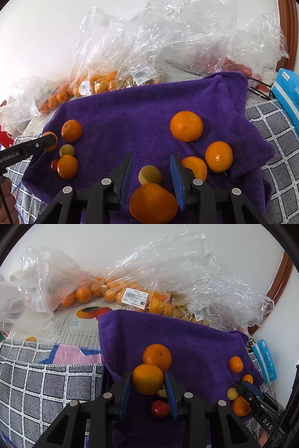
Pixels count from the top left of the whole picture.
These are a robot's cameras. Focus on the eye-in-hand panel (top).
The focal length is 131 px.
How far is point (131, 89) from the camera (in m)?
0.220
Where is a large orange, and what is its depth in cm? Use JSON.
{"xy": [153, 205], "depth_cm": 8.7}
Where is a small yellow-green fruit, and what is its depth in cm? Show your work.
Pixel: (150, 174)
Edges: (138, 175), (161, 174)
Apparent size = √((161 − 138)² + (175 − 174)²) = 23 px
True size ≈ 2.3 cm
Distance from the camera = focal length × true size ÷ apparent size = 131 × 2.3 ÷ 23 = 13.1 cm
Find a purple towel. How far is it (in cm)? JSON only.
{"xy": [139, 111], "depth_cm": 22.0}
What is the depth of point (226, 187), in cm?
10.8
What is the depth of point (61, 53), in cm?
31.3
